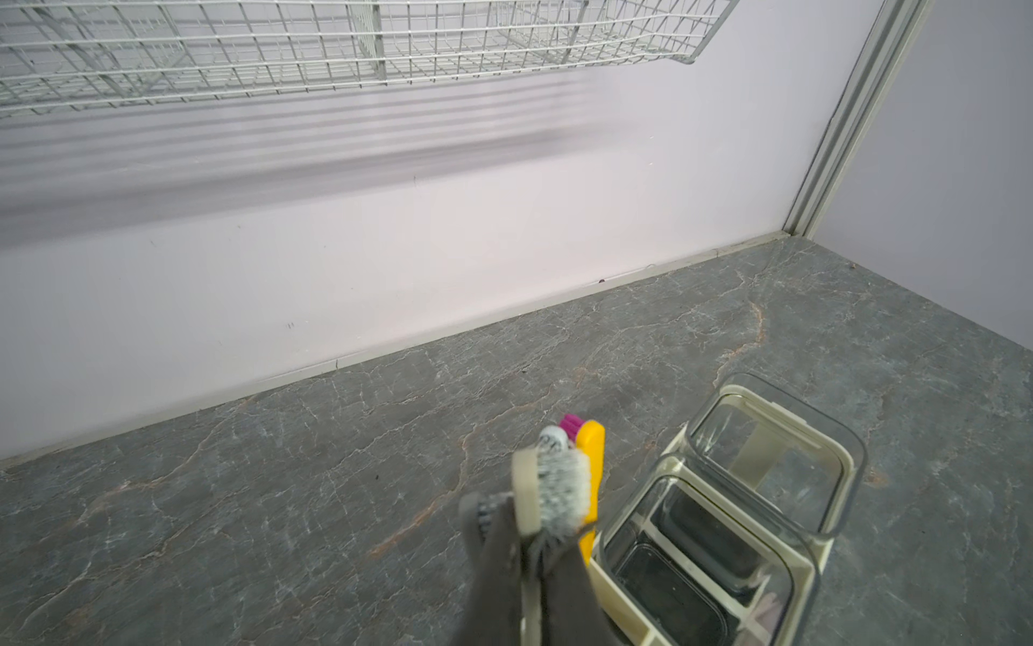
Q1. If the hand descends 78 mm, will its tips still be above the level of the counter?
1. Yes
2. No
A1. 1. Yes

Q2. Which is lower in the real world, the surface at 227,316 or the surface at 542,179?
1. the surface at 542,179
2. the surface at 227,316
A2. 2. the surface at 227,316

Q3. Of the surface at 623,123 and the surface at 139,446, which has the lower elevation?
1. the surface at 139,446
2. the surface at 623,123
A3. 1. the surface at 139,446

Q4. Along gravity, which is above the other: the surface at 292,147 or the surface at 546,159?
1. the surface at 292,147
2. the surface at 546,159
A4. 1. the surface at 292,147

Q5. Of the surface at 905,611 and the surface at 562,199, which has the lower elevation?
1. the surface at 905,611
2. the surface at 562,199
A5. 1. the surface at 905,611

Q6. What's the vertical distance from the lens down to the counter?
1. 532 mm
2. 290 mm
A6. 2. 290 mm

